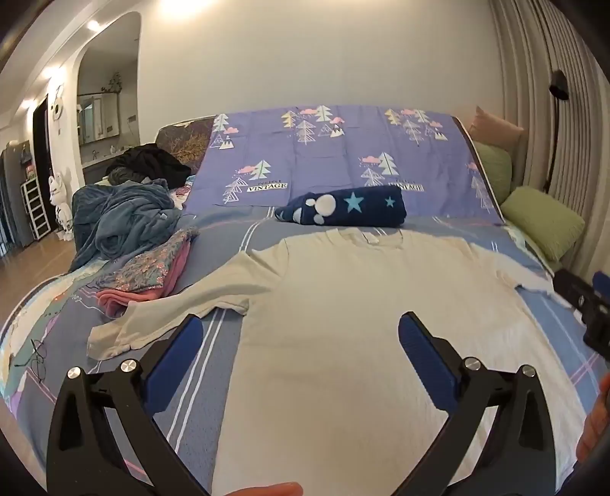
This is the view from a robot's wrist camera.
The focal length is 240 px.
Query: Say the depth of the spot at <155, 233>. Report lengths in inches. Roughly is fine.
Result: 28 in or so.
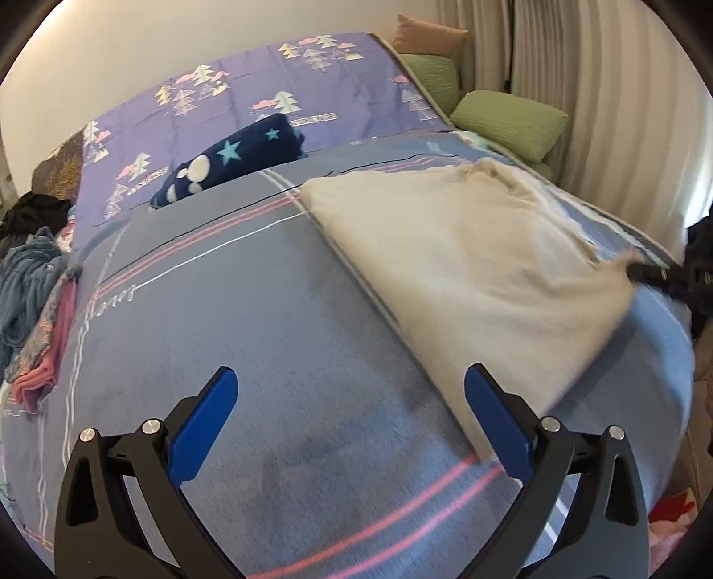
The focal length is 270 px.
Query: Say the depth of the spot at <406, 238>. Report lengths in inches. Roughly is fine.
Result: 8 in or so.
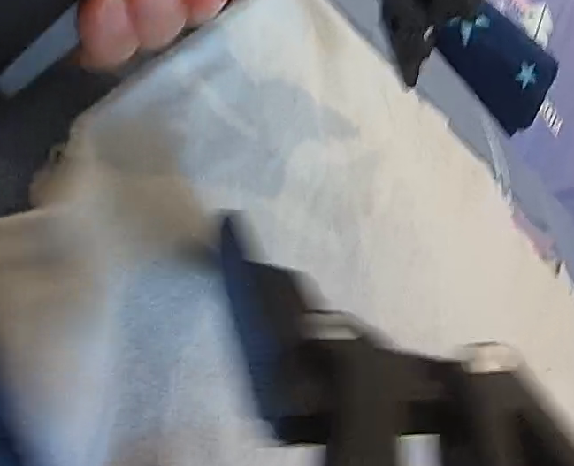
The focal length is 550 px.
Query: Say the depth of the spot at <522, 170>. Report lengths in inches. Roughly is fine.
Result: 19 in or so.
